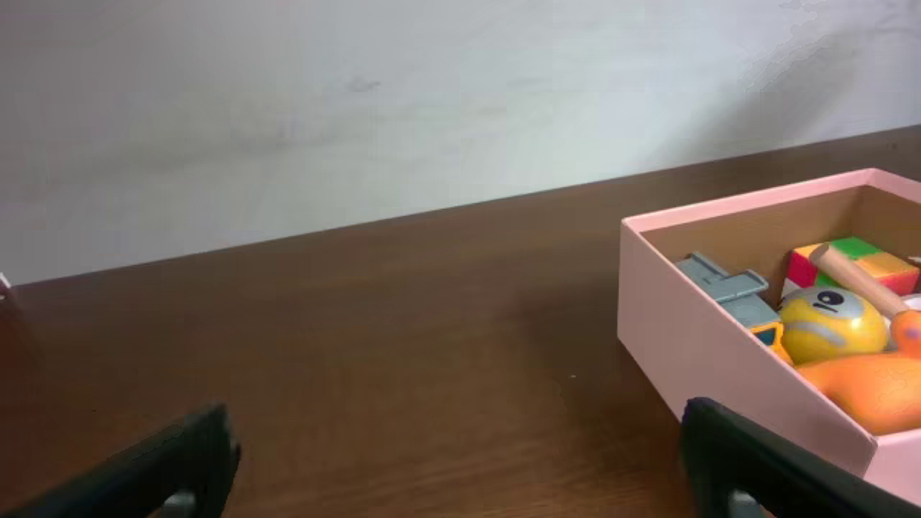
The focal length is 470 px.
[request] Give the straight-line distance between the yellow toy seen at <832, 323> and the tool tip. No need to be exact.
[reply] 28cm
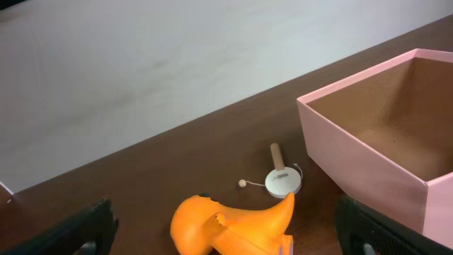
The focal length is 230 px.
[request] Give the straight-line distance between the box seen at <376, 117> and the tool tip. No need to be exact.
[reply] 35cm
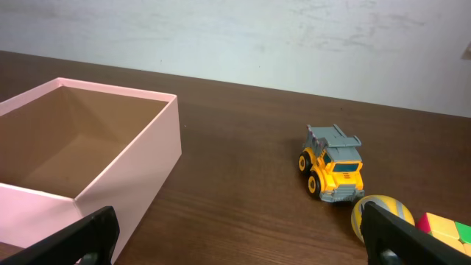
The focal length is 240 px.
[request] Give the straight-line distance between the multicoloured puzzle cube and the tool tip. No need to be exact.
[reply] 26cm
